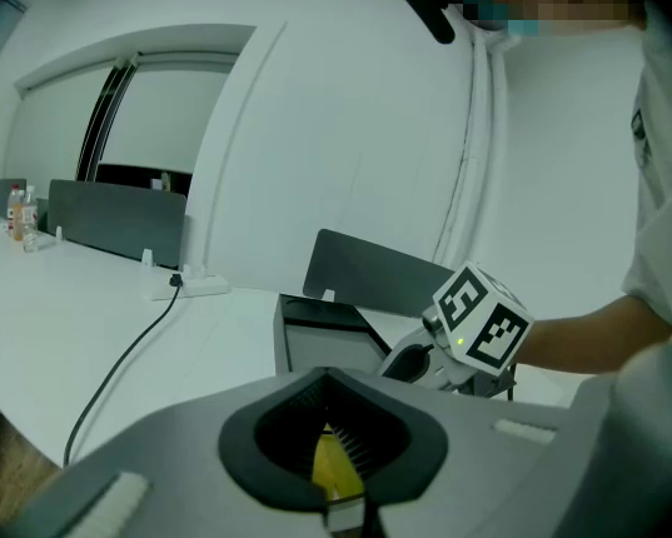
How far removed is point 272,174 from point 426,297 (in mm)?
774

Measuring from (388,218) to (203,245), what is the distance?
720mm

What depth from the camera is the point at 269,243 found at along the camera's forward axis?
0.663 metres

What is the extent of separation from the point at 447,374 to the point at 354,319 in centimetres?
27.3

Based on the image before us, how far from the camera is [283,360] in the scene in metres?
0.247

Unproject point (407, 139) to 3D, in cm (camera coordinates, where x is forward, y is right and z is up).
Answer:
(70.3, 31.2, 55.7)

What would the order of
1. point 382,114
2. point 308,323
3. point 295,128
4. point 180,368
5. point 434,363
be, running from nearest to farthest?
point 434,363
point 180,368
point 308,323
point 295,128
point 382,114

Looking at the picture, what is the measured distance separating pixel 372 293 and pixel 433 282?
280 mm

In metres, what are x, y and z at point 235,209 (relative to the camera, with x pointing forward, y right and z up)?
(0.603, -0.352, 0.214)

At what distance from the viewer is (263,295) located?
574 millimetres

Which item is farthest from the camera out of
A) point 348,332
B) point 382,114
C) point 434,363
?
point 382,114

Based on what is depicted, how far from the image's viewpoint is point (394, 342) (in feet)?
1.728

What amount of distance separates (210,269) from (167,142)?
66.1 cm

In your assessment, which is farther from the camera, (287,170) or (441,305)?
(287,170)

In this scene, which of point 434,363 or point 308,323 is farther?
point 308,323

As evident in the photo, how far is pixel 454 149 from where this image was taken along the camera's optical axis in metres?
0.773

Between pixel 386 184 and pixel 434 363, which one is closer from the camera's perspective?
pixel 434 363

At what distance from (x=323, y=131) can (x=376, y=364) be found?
2.473 ft

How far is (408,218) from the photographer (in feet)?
2.589

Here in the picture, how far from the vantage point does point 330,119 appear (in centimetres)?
61.0

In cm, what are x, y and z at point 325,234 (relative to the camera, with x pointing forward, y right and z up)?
(59.1, -3.1, 10.9)

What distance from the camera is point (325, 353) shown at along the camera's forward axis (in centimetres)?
29.4

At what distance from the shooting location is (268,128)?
56.2 centimetres
